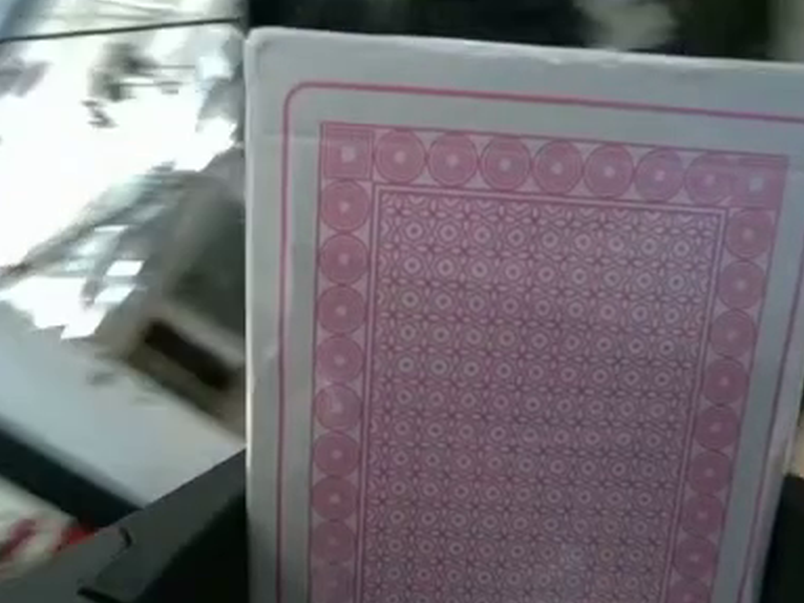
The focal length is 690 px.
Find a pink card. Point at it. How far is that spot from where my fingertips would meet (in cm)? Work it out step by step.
Where the fingertips would meet: pixel (497, 470), depth: about 10.9 cm
Pink card: pixel (540, 213), depth: about 7.3 cm
Forward = object depth - fingertip depth = 7.3 - 10.9 = -3.6 cm
Right of the fingertips: about 0.1 cm
Down from the fingertips: about -3.3 cm
Straight-line distance = sqrt(forward^2 + right^2 + down^2) = sqrt((-3.6)^2 + 0.1^2 + (-3.3)^2) = 4.9 cm
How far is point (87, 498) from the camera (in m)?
0.563
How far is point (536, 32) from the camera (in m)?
0.231
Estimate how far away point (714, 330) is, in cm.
7.6
